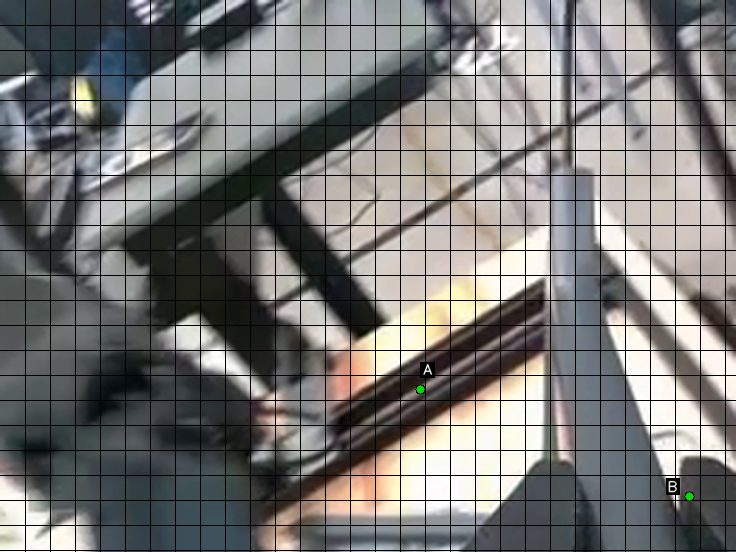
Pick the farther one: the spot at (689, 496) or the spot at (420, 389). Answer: The spot at (420, 389).
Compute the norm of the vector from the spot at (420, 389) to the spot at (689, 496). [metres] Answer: Approximately 0.751 metres.
